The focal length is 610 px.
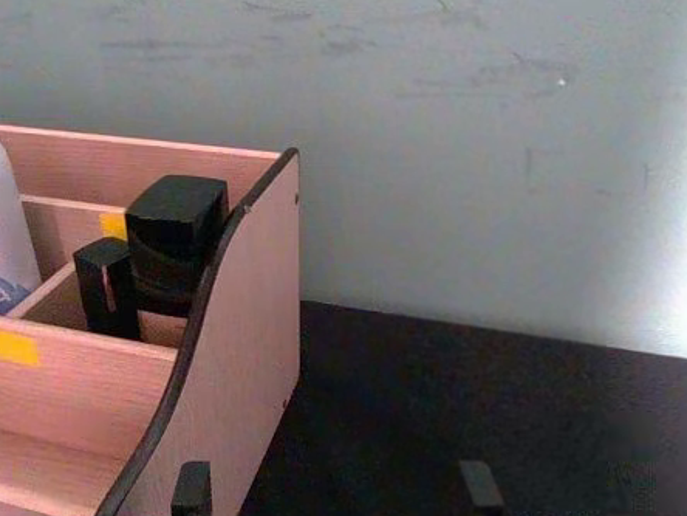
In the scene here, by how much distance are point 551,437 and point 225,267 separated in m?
0.200

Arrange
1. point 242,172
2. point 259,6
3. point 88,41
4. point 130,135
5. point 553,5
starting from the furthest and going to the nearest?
point 130,135, point 88,41, point 259,6, point 553,5, point 242,172

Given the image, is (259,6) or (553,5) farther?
(259,6)

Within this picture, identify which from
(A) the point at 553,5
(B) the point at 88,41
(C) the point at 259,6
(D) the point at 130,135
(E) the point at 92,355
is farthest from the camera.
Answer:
(D) the point at 130,135

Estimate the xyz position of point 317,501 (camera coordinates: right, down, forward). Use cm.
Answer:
(-1.2, 11.2, 27.4)

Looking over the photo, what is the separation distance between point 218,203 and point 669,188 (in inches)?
10.25

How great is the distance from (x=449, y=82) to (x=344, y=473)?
21.7 centimetres

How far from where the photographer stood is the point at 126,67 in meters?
0.382

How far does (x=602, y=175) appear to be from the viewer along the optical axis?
354mm

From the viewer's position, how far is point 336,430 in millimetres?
313

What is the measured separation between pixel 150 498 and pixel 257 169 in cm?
15.8

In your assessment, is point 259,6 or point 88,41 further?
point 88,41

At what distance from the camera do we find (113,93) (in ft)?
1.288

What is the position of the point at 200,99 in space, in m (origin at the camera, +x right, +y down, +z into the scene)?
(-0.090, -0.099, 0.382)

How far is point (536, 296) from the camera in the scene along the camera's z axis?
399 mm

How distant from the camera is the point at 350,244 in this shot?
409 millimetres

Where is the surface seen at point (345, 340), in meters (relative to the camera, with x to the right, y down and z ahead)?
(0.001, 0.052, 0.380)

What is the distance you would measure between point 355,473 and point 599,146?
0.221 m

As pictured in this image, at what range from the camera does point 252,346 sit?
257 millimetres

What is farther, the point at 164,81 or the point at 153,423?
the point at 164,81

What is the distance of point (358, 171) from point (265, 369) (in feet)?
0.507

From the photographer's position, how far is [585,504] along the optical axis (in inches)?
10.97

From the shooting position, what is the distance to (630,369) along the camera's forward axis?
365 mm
